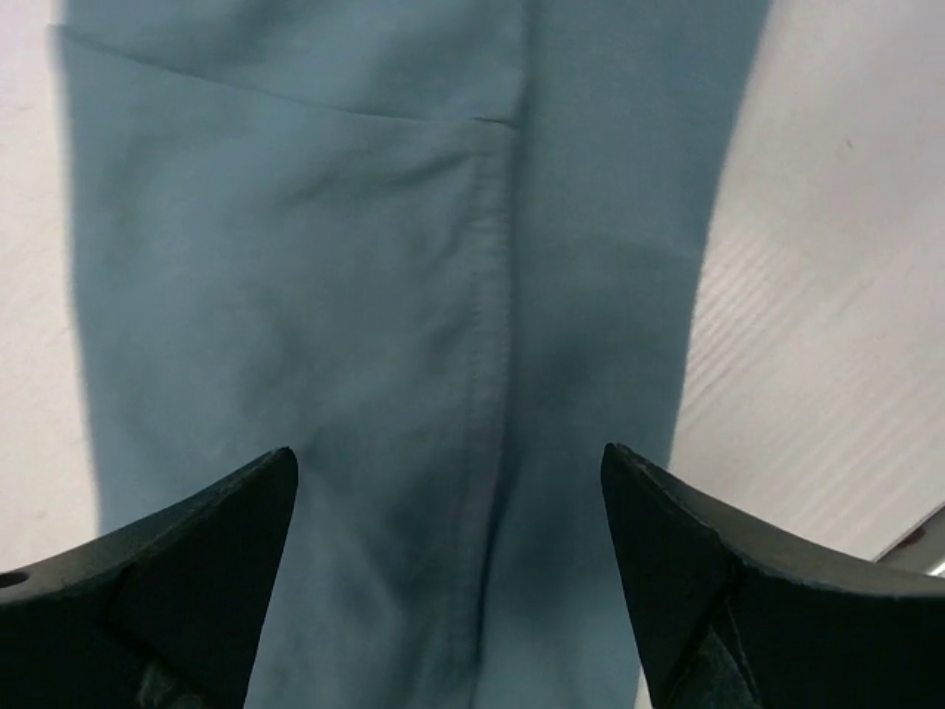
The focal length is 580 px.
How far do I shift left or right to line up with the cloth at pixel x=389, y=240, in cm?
left 2.0 centimeters
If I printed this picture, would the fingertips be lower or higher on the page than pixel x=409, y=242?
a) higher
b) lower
b
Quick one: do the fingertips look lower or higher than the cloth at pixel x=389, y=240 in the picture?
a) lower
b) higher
a
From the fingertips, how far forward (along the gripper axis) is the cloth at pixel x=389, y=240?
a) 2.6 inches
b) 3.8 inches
a
